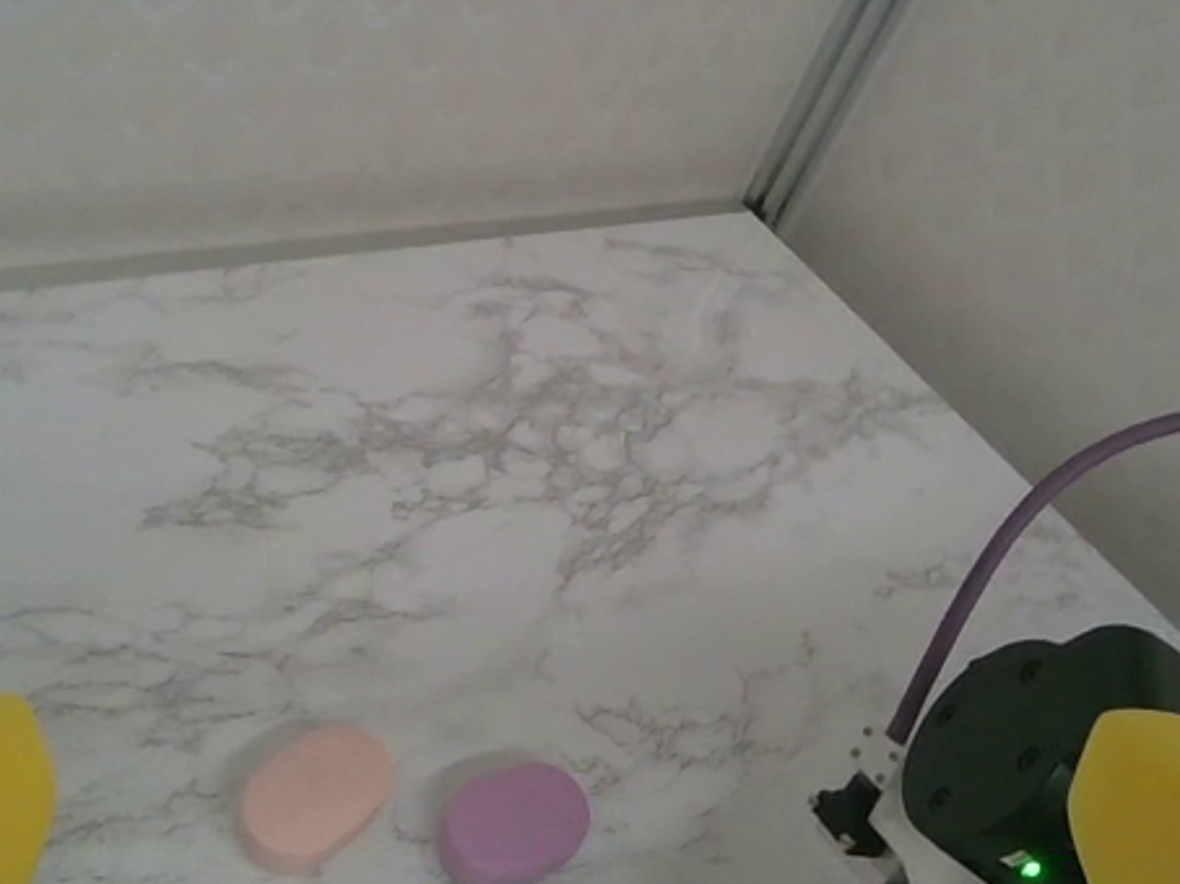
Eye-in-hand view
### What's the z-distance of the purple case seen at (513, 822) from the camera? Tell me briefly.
I'd estimate 390 millimetres.

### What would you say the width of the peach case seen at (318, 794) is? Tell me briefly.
42 millimetres

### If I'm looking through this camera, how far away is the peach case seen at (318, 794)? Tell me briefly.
Its depth is about 374 millimetres.

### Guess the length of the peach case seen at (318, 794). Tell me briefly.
It comes to about 60 millimetres.

